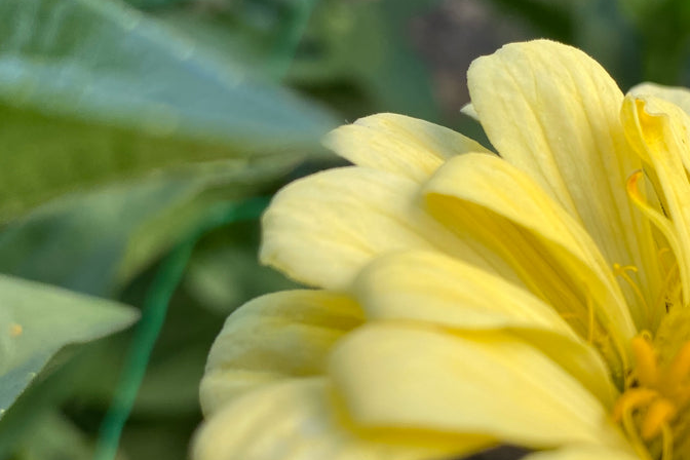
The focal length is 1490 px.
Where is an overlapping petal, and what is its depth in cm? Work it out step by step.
Pixel: (464, 388)
Edges: (332, 360), (609, 419)
Span in pixels = √((609 − 332)² + (419 − 360)²) = 283 px
Real span ≈ 1.8 cm
Distance = focal length × real span ÷ span in pixels = 1490 × 1.8 ÷ 283 = 9.5 cm
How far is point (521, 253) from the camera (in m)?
0.113
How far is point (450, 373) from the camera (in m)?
0.097
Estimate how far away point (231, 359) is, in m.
0.105
